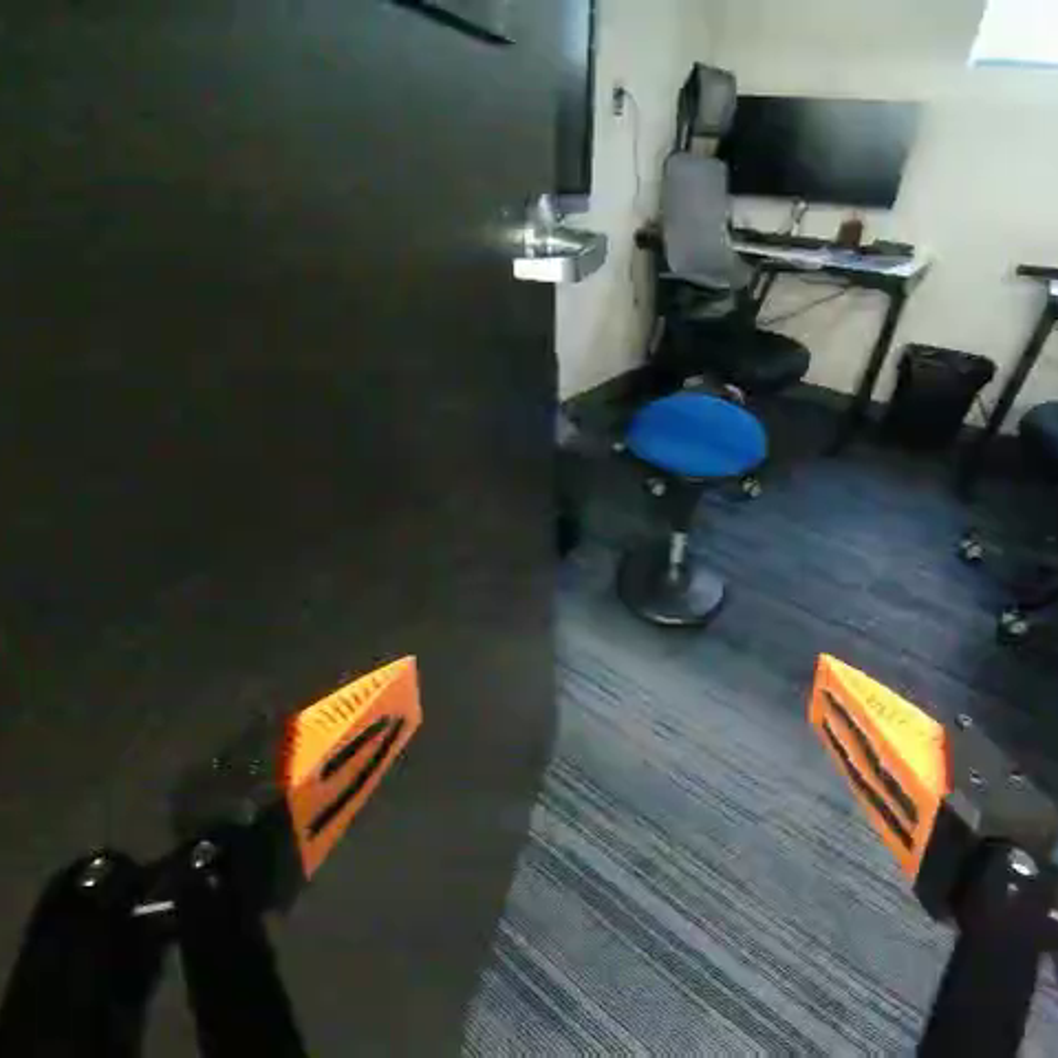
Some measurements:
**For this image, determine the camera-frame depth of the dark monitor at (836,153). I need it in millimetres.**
~2171 mm

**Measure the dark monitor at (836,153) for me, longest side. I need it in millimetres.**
~764 mm

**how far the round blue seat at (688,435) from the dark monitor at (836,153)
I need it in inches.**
~73.9 in

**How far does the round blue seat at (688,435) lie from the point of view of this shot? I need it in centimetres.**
~120.5 cm

